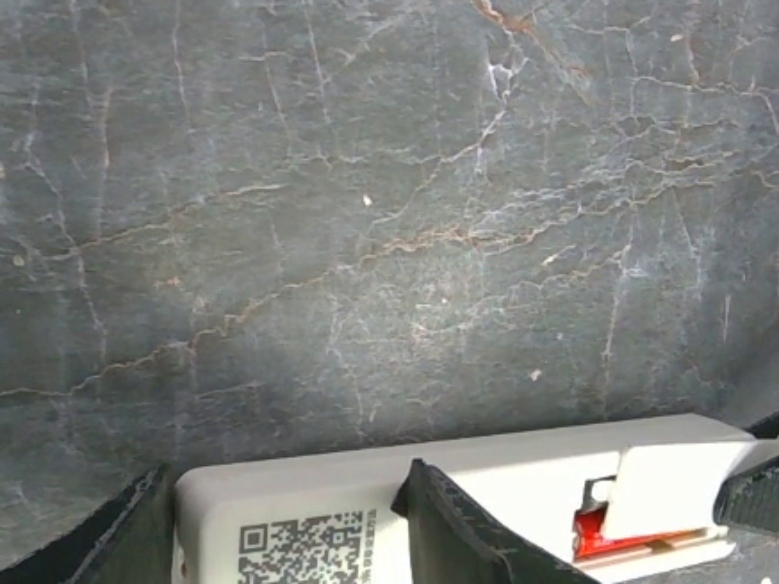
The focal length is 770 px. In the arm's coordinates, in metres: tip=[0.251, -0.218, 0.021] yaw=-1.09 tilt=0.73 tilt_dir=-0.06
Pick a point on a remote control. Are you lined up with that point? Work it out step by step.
Remote control: at (521, 478)
Going straight down, the gripper lands at: (289, 489)
Gap right in the image ~ 0.050 m
Gap up in the image ~ -0.003 m
Image right, in the arm's axes = (cos(yaw), sin(yaw)) = (cos(-1.09), sin(-1.09)) = (0.462, -0.887)
Image up, in the arm's axes = (-sin(yaw), cos(yaw)) = (0.887, 0.462)
Move = gap right * image right + gap up * image up = 0.050 * (0.462, -0.887) + (-0.003) * (0.887, 0.462) = (0.020, -0.046) m
New position = tip + move = (0.251, -0.218) + (0.020, -0.046) = (0.271, -0.264) m
Length of the move = sqrt(0.020**2 + (-0.046)**2) = 0.050 m
Lined up (within 0.02 m)? 0.050 >= 0.02, so no
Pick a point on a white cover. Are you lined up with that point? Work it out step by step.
White cover: at (674, 478)
Going straight down, the gripper lands at: (289, 489)
Gap right in the image ~ 0.094 m
Gap up in the image ~ -0.010 m
Image right, in the arm's axes = (cos(yaw), sin(yaw)) = (cos(-1.09), sin(-1.09)) = (0.462, -0.887)
Image up, in the arm's axes = (-sin(yaw), cos(yaw)) = (0.887, 0.462)
Move = gap right * image right + gap up * image up = 0.094 * (0.462, -0.887) + (-0.010) * (0.887, 0.462) = (0.035, -0.088) m
New position = tip + move = (0.251, -0.218) + (0.035, -0.088) = (0.286, -0.306) m
Length of the move = sqrt(0.035**2 + (-0.088)**2) = 0.095 m
Lined up (within 0.02 m)? 0.095 >= 0.02, so no
